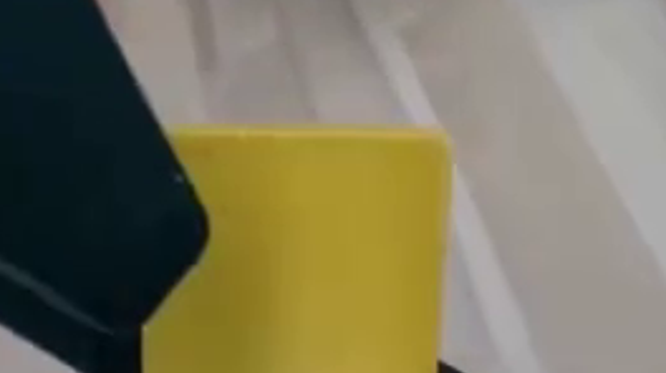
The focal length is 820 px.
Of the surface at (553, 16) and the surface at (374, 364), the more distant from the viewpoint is the surface at (553, 16).
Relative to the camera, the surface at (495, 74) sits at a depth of 14.3 inches.
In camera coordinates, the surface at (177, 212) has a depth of 2.9 inches.
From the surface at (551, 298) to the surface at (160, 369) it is 9.5 inches.
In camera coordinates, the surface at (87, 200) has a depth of 2.7 inches.
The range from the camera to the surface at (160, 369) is 3.5 inches.
